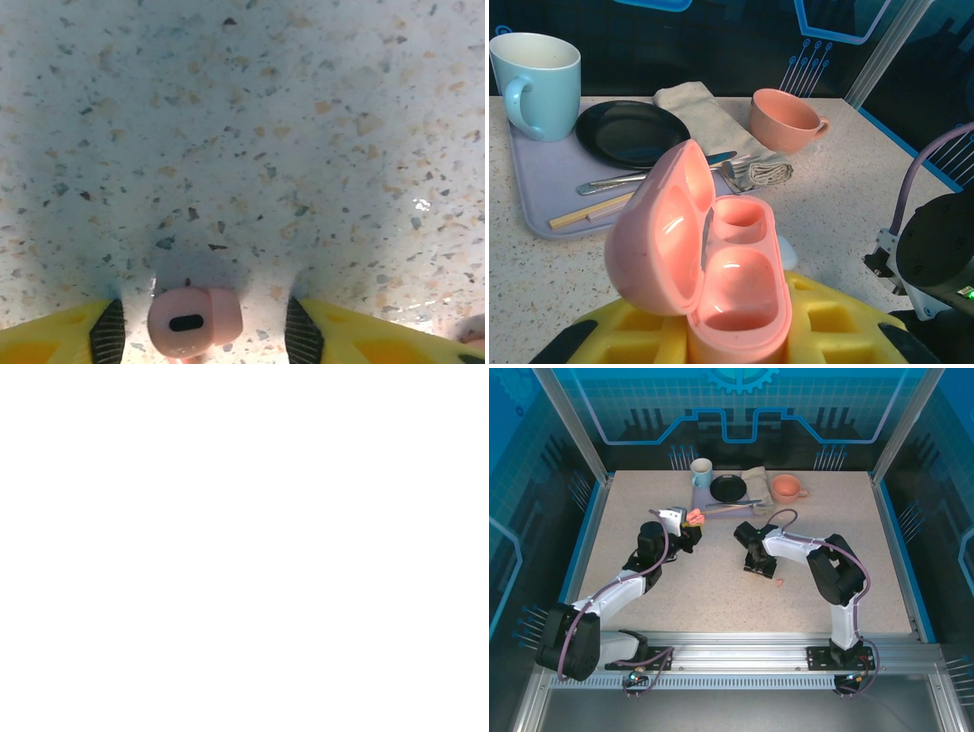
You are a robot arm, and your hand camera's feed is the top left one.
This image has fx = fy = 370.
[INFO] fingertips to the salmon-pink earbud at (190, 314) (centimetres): 1.2
